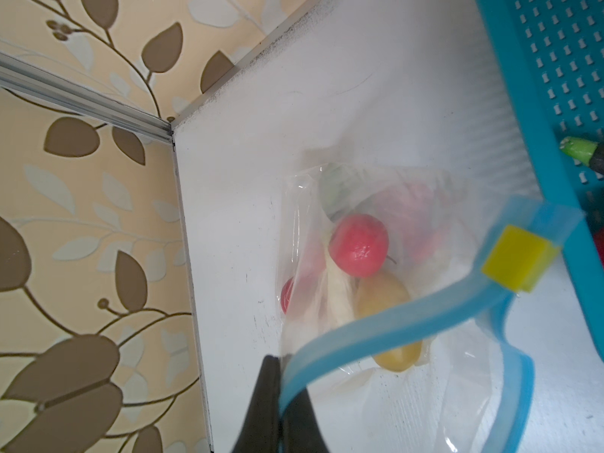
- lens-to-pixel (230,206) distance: 17.9 inches
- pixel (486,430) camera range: 10.3 inches
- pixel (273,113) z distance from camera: 16.3 inches
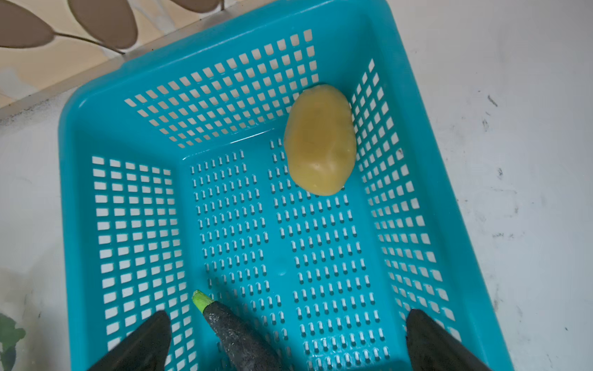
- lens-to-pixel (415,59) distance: 10.1 inches
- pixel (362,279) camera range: 9.2 inches
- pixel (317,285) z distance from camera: 9.4 inches
